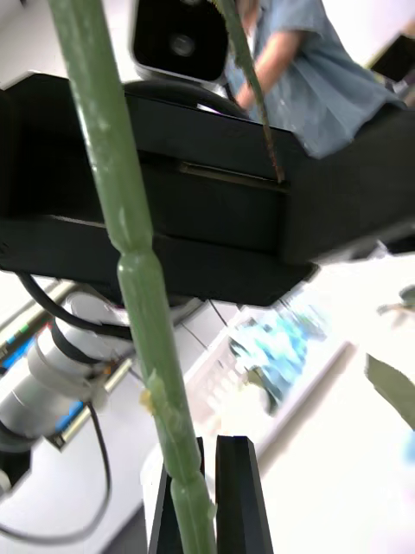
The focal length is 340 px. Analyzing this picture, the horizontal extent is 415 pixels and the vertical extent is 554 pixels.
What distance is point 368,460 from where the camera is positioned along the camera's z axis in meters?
0.396

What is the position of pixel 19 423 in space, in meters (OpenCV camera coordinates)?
(-0.166, 0.131, 0.304)

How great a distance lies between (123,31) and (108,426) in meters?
2.626

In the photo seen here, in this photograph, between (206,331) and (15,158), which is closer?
(15,158)

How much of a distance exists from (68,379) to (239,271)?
24.7cm

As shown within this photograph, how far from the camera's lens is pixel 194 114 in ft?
0.357

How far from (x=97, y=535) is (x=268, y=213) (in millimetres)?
2822

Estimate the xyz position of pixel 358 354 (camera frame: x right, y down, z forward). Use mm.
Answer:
(252, 124, 549)

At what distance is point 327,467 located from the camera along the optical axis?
436 mm

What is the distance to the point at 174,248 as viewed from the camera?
11.0 centimetres

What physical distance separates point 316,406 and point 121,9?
107.71 inches

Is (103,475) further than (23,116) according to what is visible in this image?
Yes

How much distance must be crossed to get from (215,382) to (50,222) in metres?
0.723

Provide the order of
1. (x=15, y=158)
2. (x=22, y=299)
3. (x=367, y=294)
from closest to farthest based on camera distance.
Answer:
(x=15, y=158) → (x=367, y=294) → (x=22, y=299)

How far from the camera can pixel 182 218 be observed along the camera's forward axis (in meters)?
0.111

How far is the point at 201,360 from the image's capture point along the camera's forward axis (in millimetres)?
782

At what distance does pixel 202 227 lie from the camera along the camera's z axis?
0.112m

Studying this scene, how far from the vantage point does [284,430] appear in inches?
21.86

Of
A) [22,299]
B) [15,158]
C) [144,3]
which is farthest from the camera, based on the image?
[22,299]

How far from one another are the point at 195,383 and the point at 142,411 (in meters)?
1.667

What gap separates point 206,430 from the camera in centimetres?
73.8

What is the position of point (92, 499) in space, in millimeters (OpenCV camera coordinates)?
(-725, 1460, 2214)

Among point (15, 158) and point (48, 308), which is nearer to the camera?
point (15, 158)
